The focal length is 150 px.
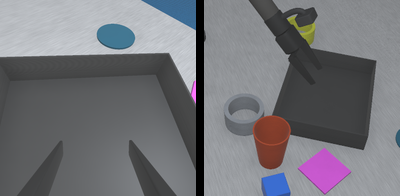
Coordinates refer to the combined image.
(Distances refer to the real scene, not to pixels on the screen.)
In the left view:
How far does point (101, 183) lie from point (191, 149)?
0.442 feet

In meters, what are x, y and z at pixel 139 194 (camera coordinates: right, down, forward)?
(0.052, 0.120, 0.193)

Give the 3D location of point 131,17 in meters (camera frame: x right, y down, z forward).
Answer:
(0.089, -0.216, 0.413)

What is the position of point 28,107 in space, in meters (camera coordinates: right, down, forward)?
(-0.110, 0.015, 0.244)

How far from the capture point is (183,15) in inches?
71.81

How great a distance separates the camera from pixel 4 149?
20.8 centimetres

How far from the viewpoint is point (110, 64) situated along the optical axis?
26.5cm

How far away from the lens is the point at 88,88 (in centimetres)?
27.3

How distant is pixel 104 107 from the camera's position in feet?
0.836

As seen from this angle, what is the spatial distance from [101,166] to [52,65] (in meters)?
0.170

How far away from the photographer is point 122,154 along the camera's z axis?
0.217 meters

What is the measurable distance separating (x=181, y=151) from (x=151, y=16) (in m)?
0.361

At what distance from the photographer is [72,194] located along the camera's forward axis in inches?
7.36

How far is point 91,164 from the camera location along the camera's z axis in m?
0.207

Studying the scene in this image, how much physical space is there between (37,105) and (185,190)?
24.1 centimetres

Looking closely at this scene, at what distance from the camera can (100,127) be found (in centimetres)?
23.5
